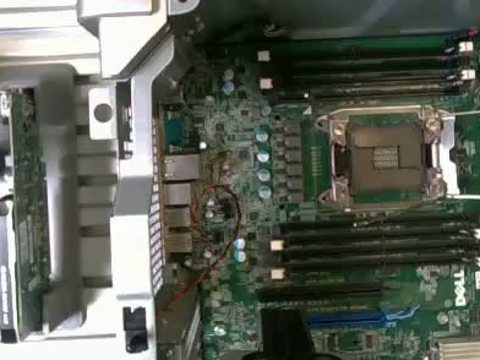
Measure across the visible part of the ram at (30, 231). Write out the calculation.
Real span ≈ 16.2 cm
Edge pixels: (26, 89), (33, 331)
Span in pixels = √((33 − 26)² + (331 − 89)²) = 242 px
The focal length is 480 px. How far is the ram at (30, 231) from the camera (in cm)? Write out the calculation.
Depth = focal length × real span ÷ span in pixels = 480 × 16.2 ÷ 242 = 32.1 cm
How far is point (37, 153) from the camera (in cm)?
33.8
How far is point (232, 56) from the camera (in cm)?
36.7
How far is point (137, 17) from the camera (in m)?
0.216
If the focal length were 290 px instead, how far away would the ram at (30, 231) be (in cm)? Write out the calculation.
Depth = focal length × real span ÷ span in pixels = 290 × 16.2 ÷ 242 = 19.4 cm
